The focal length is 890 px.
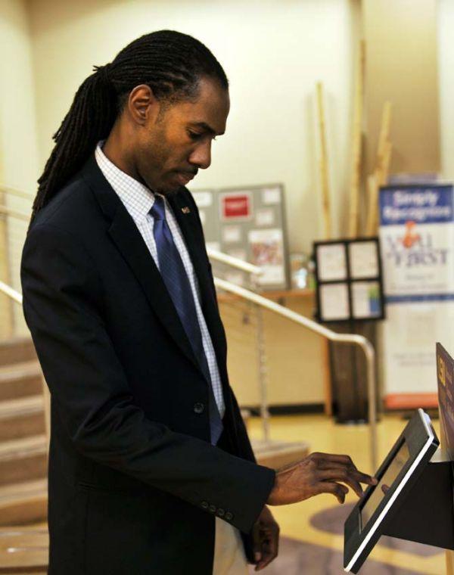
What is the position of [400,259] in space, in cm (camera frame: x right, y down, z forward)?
(131, -21, 668)

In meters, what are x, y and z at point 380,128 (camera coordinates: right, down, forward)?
(1.23, -1.27, 7.12)

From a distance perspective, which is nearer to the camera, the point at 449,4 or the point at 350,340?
the point at 350,340

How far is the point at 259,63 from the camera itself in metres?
7.46

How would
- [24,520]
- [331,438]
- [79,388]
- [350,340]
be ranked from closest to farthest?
1. [79,388]
2. [24,520]
3. [350,340]
4. [331,438]

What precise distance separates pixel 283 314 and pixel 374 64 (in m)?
2.63

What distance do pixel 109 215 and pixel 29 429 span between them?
12.6ft

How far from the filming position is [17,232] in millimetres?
6906

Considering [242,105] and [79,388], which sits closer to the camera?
[79,388]

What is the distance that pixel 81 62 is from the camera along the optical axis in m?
7.65

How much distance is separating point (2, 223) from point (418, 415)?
5.63 meters

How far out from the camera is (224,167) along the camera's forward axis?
7527 mm

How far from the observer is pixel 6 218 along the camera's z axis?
21.9 feet

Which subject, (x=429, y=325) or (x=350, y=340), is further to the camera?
(x=429, y=325)

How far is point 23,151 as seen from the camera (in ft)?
24.0

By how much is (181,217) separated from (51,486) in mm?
561

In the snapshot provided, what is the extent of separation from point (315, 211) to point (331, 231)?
0.26 meters

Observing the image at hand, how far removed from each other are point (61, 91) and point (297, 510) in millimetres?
4452

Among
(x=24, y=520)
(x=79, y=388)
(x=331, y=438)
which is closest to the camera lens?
(x=79, y=388)

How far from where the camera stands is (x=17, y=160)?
282 inches

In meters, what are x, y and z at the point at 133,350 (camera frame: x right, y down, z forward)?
(-0.15, 0.10, 1.46)

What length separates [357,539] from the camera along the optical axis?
51.9 inches

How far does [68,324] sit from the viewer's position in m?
1.37
